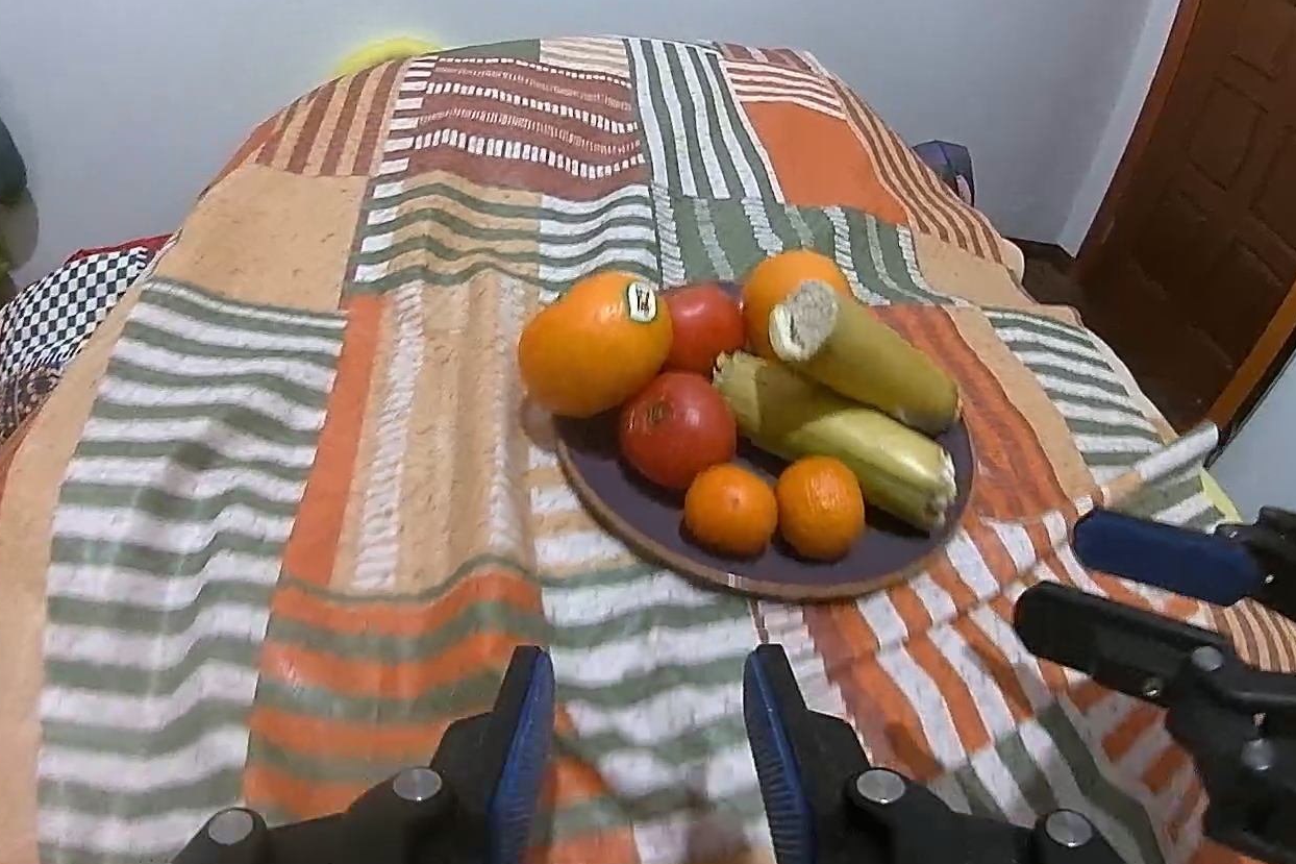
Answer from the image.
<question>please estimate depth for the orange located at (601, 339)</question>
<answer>9.0 inches.</answer>
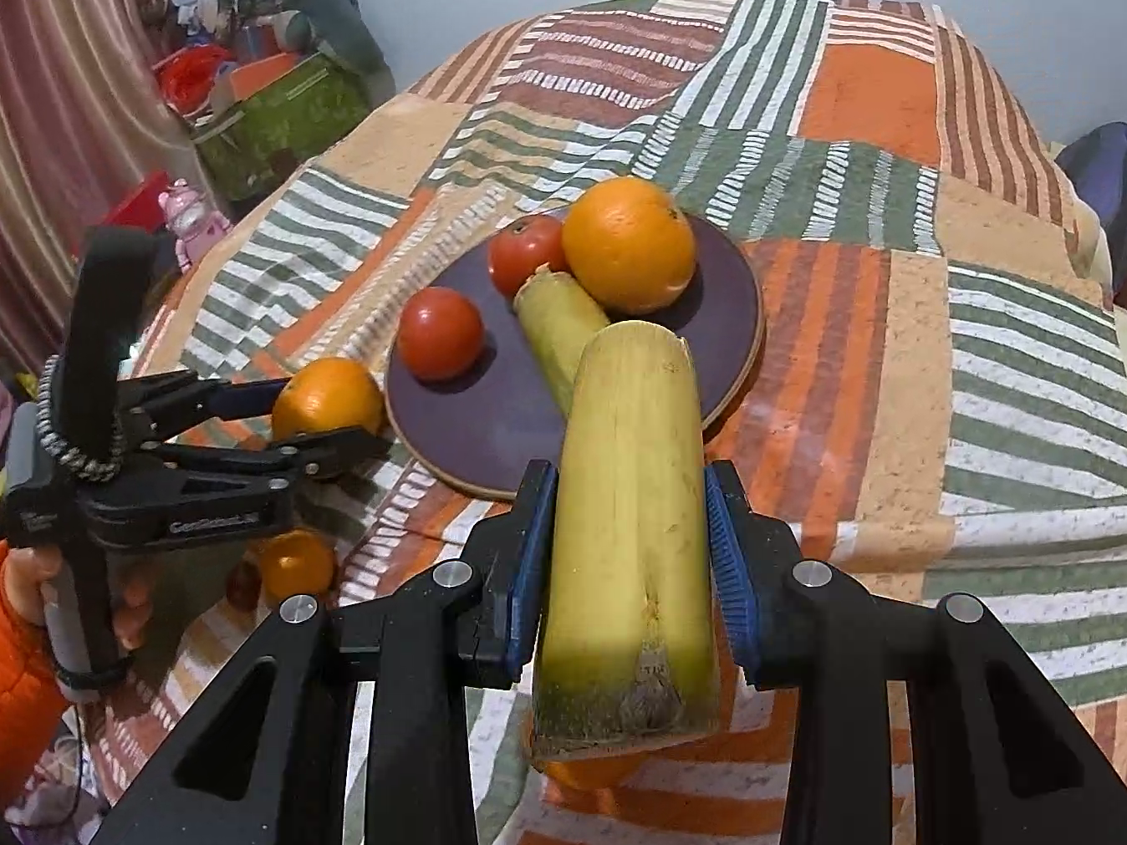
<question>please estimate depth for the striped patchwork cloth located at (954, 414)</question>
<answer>7.5 inches.</answer>
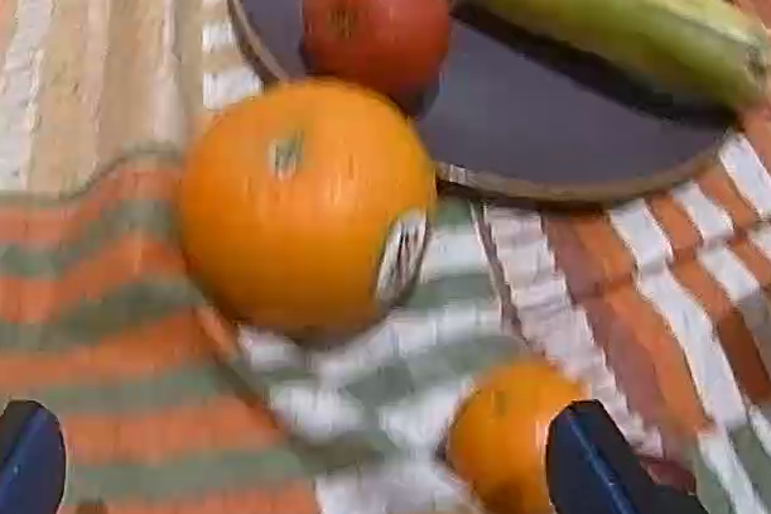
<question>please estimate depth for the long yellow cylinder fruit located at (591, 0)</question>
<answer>9.3 inches.</answer>
